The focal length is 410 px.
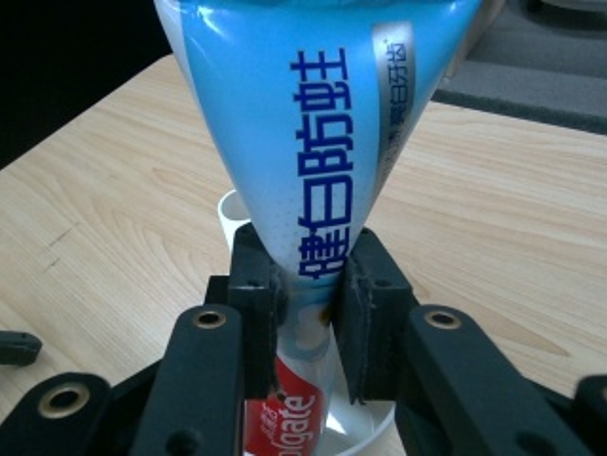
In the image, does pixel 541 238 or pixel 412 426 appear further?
pixel 541 238

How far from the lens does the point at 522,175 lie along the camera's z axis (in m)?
0.307

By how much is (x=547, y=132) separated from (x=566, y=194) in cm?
6.8

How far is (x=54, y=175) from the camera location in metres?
0.376

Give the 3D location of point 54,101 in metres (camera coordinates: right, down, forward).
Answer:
(-0.753, -0.382, 1.173)

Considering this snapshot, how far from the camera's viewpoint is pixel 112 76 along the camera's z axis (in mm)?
1319

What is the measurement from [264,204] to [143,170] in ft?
1.060

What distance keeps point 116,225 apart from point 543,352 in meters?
0.298

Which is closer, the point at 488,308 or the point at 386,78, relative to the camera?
the point at 386,78

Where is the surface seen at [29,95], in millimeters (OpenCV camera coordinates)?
(-782, -377, 1101)

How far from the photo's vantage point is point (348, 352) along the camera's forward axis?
0.087 m

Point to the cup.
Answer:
[357,430]

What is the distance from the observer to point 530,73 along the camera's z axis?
1.377 meters

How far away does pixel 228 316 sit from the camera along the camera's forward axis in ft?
0.232

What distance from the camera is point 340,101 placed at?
0.067 metres

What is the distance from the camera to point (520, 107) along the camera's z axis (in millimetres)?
1278

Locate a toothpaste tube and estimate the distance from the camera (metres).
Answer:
[319,124], 0.068 metres
